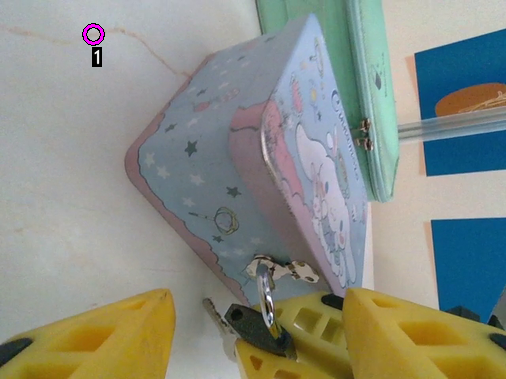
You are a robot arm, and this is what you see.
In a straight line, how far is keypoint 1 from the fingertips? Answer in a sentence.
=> The straight-line distance between the gripper tips and keypoint 1 is 0.136 meters.
